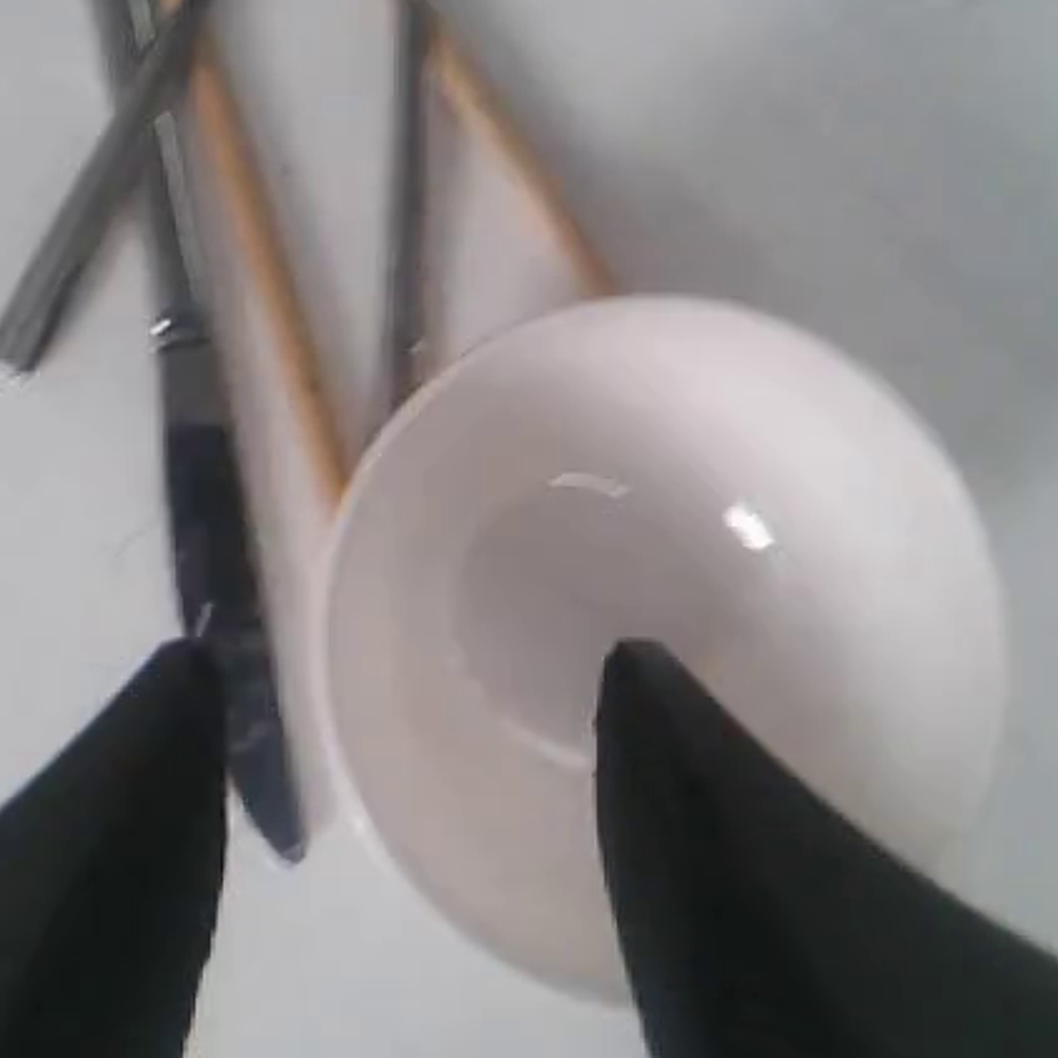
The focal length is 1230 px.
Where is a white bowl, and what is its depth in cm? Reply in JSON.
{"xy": [678, 610], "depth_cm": 23.0}
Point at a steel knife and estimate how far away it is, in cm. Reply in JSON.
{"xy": [214, 560], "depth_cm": 22.4}
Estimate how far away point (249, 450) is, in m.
0.229
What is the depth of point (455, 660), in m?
0.223
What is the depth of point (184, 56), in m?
0.232
